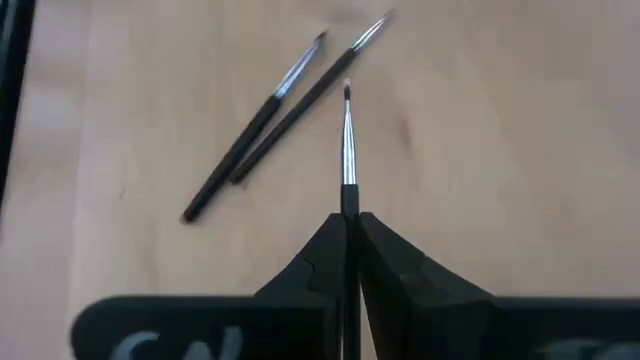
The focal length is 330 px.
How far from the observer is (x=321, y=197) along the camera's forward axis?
6.65 inches

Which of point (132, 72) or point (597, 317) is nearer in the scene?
point (597, 317)

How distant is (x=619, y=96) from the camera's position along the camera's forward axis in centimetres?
17.2

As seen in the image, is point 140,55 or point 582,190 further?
point 140,55

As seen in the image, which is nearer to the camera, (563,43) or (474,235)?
(474,235)

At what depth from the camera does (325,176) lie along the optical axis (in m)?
0.173

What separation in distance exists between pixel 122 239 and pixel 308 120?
0.395 ft

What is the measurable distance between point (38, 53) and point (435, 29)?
0.892 ft

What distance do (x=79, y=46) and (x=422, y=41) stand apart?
233mm

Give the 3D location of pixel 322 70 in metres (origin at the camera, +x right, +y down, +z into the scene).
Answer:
(0.002, -0.066, 0.197)

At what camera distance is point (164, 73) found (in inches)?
8.23

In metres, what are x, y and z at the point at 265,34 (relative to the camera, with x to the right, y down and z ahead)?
(-0.035, -0.095, 0.211)

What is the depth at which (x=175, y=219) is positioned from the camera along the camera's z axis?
0.571 ft

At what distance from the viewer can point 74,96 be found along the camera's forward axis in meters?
0.211

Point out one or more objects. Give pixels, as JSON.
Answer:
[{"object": "thin dark makeup brush", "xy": [348, 150]}]

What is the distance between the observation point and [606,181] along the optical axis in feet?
0.514

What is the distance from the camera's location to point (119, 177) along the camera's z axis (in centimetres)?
18.6

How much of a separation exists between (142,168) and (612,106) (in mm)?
261
